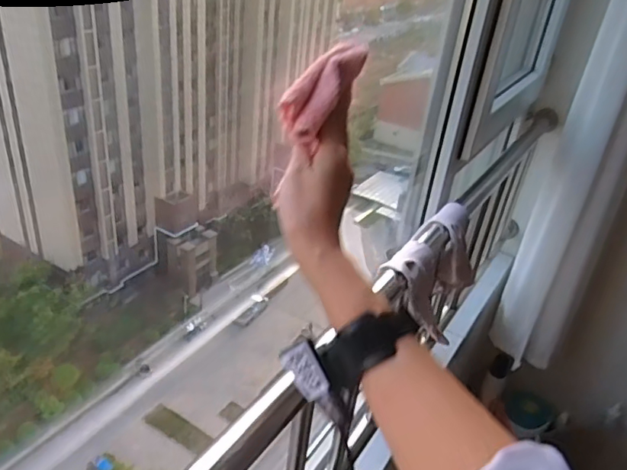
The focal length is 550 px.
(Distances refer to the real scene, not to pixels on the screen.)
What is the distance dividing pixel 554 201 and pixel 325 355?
1.04m

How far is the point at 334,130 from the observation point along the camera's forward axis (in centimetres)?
45.7

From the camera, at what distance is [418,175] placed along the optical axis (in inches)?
36.14

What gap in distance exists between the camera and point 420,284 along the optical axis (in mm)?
719

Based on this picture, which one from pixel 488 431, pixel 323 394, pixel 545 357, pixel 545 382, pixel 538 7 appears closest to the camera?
pixel 488 431

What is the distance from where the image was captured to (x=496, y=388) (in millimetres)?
1739

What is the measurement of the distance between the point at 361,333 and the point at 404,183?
0.57m

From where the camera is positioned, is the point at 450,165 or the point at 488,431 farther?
the point at 450,165

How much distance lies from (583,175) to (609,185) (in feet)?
0.21

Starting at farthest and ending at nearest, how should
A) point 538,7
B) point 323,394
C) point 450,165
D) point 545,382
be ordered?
point 545,382 > point 538,7 > point 450,165 > point 323,394

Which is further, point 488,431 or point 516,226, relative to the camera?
point 516,226

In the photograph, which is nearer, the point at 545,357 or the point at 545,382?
the point at 545,357

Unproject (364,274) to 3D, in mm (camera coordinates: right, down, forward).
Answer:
(78, 59, 822)

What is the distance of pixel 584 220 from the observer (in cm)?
126.0

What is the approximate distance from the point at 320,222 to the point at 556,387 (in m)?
1.71

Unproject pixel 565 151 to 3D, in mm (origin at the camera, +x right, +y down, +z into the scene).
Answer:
(570, -189, 1232)

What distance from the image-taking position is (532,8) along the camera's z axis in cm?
123.9

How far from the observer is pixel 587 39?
1291mm

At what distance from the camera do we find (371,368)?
1.280 ft

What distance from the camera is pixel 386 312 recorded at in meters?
0.40

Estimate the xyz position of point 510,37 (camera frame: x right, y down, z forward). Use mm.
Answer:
(453, -455, 1254)

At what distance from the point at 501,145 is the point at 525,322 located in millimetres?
478

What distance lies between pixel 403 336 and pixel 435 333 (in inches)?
15.32
